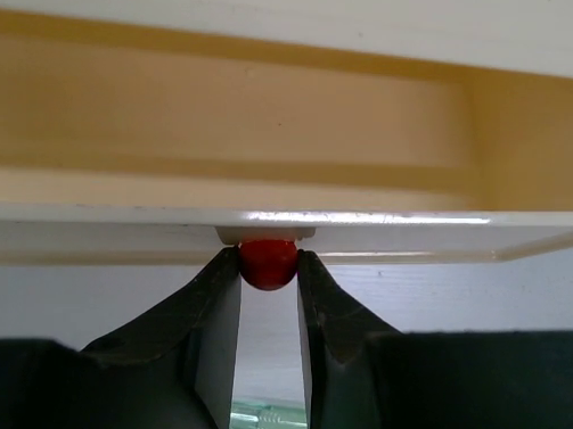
The distance between the lens and the spot at x=407, y=2 is 127 mm.
The picture puts the spot at x=83, y=150 at a depth of 169 mm.
Measured from the camera, the spot at x=557, y=150 is 162 mm away.
The depth of the spot at x=359, y=376 is 44 mm.
The distance of the spot at x=572, y=274 from the spot at x=497, y=233 is about 328 mm.
The straight-line distance between the spot at x=557, y=150 and the spot at x=83, y=150 is 177 mm.
